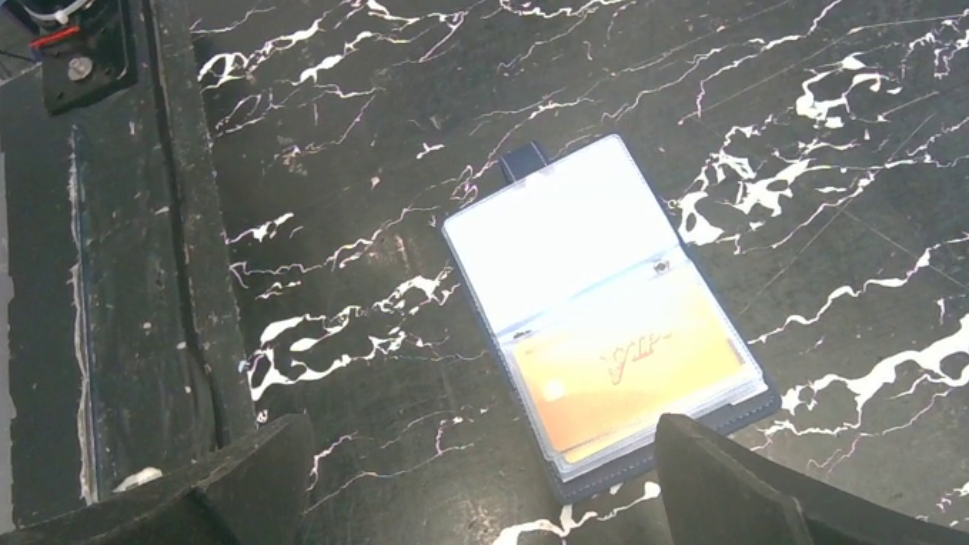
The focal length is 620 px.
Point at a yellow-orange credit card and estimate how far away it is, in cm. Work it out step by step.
Location: (617, 365)
Opposite edges: (535, 407), (718, 316)
Apparent size = sqrt((718 - 535)^2 + (407 - 316)^2) = 204 px
Actual size: about 8.8 cm
Distance = focal length * actual size / apparent size = 620 * 8.8 / 204 = 26.7 cm
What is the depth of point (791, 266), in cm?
27.6
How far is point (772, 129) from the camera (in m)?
0.297
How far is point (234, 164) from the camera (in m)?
0.377
